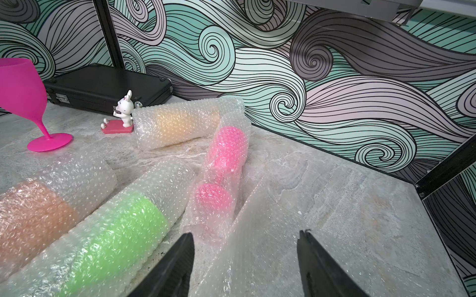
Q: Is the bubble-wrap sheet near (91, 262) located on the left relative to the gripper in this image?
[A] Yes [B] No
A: [A]
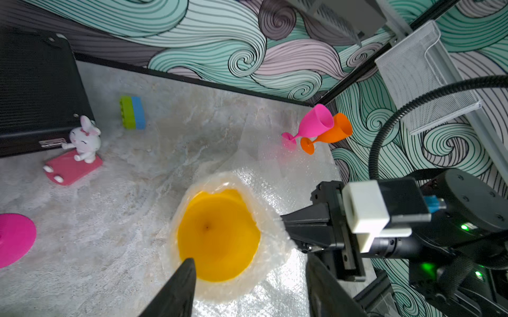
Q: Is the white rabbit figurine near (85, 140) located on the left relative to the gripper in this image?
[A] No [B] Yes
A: [B]
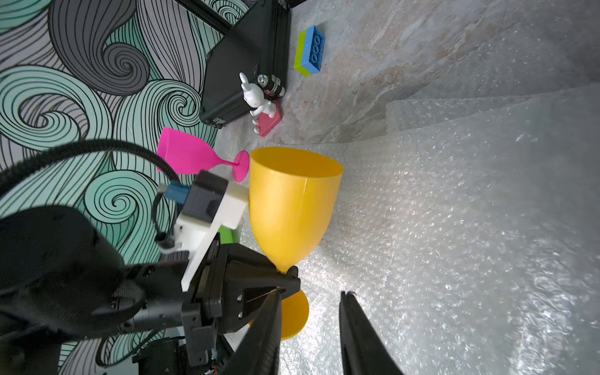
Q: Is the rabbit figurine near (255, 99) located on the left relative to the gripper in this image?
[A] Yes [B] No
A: [A]
